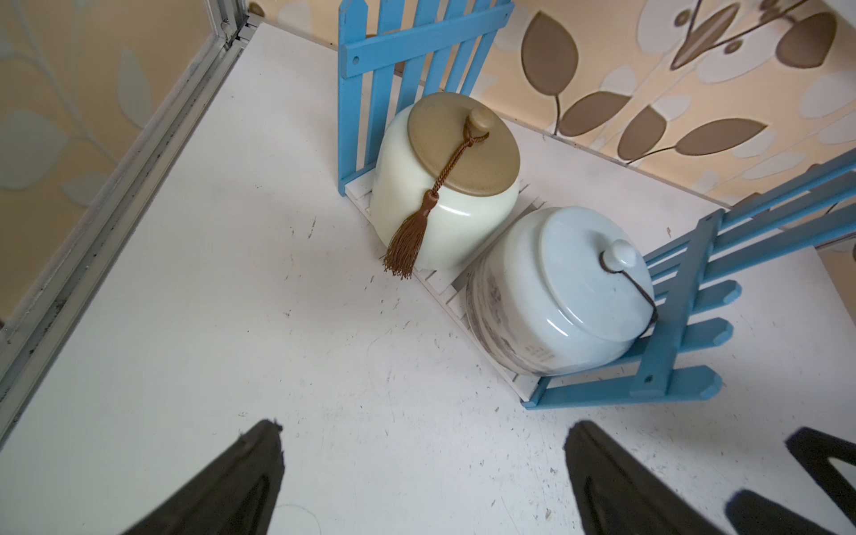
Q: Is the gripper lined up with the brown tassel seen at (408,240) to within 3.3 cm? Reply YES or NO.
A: YES
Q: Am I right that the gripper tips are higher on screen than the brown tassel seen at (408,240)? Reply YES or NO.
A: NO
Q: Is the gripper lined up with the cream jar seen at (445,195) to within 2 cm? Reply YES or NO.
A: NO
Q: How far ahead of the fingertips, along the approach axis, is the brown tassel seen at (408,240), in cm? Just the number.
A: 17.3
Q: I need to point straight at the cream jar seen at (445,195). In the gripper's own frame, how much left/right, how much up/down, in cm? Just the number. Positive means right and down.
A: [1.4, -3.1]
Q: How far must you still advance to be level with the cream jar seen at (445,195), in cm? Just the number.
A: 16.3
